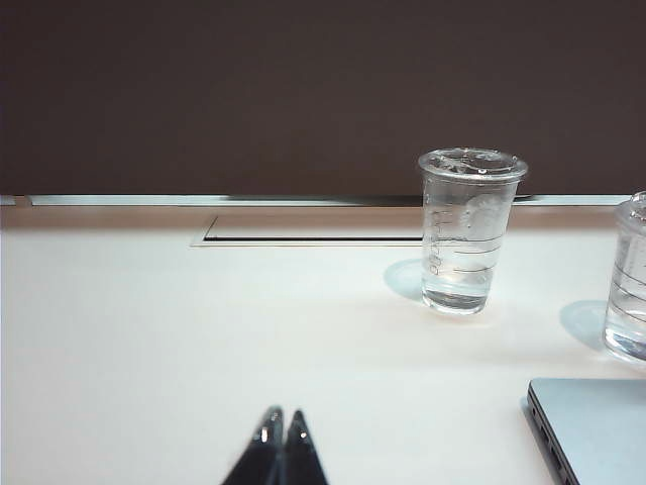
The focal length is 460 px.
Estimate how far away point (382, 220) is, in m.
0.68
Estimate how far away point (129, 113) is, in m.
0.64
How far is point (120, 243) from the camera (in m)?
0.60
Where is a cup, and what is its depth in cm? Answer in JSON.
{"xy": [469, 182], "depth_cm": 39.9}
